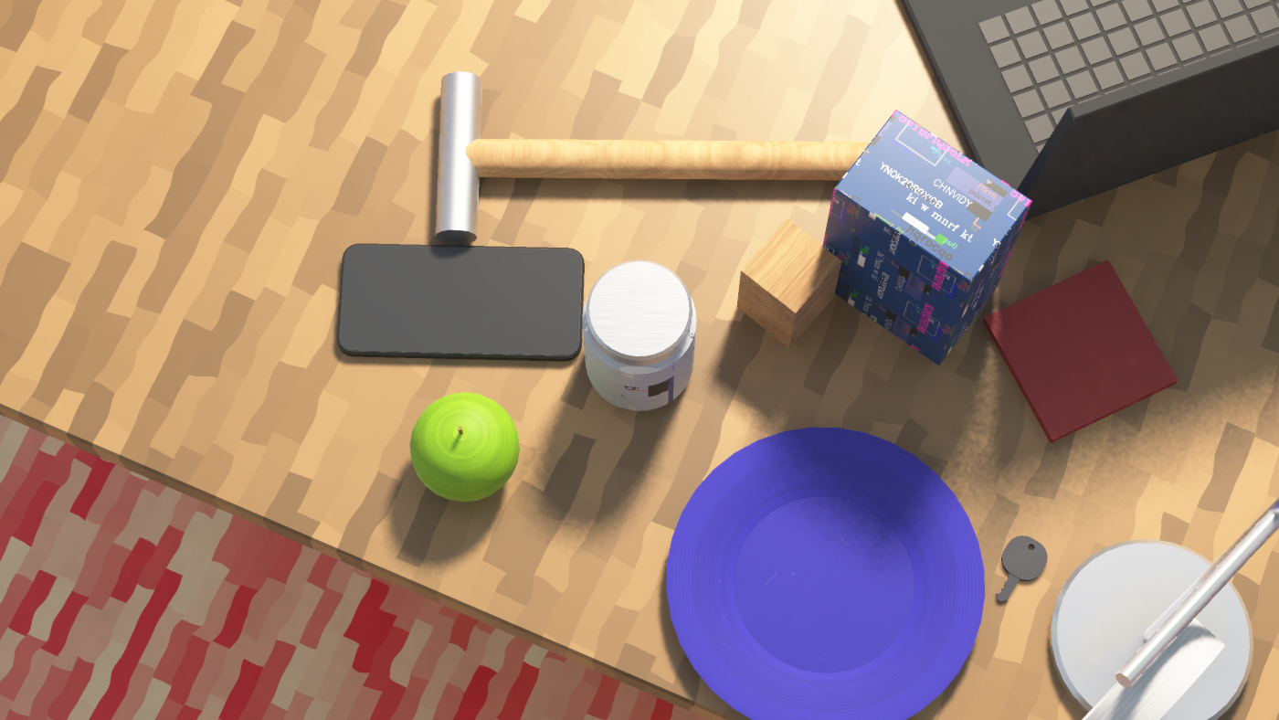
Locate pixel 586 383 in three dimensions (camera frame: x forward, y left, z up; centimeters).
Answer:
(150.5, 3.4, -1.5)

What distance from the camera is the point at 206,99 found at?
61.68 inches

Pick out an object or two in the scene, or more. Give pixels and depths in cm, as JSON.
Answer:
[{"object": "hammer", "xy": [599, 159], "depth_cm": 152.6}, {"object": "tile", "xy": [1079, 351], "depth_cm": 150.2}]

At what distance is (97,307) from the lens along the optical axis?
1522 millimetres

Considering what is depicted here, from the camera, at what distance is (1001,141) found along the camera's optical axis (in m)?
1.543

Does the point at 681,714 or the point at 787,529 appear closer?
the point at 787,529

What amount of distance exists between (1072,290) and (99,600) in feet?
3.992

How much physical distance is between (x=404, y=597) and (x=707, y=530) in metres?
0.958

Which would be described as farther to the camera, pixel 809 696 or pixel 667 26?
pixel 667 26

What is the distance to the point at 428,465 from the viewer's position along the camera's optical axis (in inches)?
56.50

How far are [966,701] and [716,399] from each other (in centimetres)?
24.3

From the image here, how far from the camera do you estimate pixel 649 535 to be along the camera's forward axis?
147.4cm

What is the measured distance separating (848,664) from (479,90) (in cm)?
44.2

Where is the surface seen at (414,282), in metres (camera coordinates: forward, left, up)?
(1.518, 0.144, 0.049)

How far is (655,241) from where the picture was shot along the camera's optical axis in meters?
1.535

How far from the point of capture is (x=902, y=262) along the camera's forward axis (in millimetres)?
1403

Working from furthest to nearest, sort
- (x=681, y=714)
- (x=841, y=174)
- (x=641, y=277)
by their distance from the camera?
(x=681, y=714)
(x=841, y=174)
(x=641, y=277)

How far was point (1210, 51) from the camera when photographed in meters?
1.562
